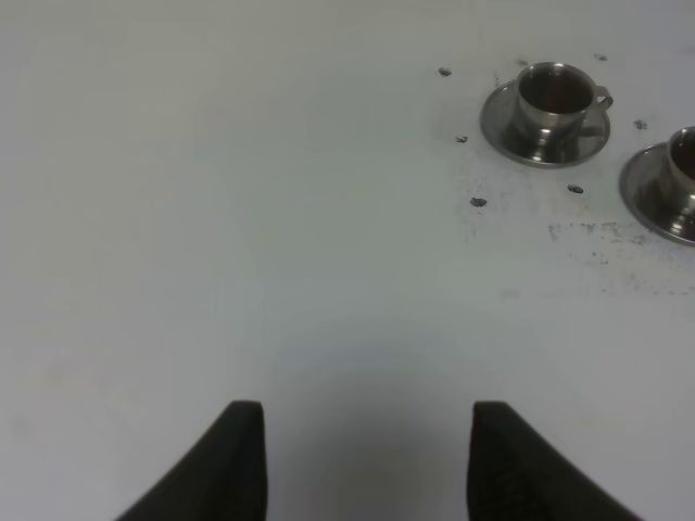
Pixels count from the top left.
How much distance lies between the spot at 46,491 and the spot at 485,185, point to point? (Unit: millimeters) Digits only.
342
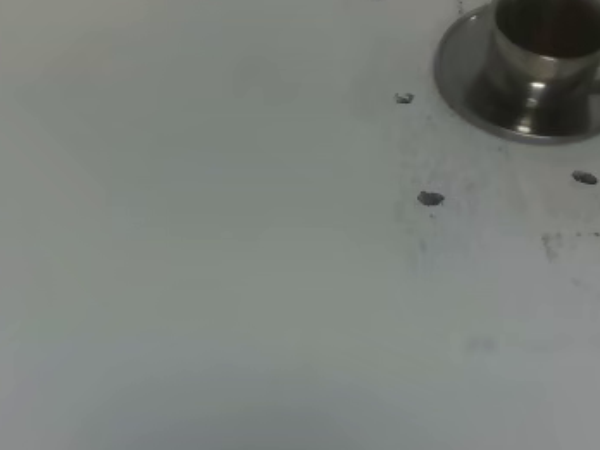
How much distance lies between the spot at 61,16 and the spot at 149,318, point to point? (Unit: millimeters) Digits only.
190
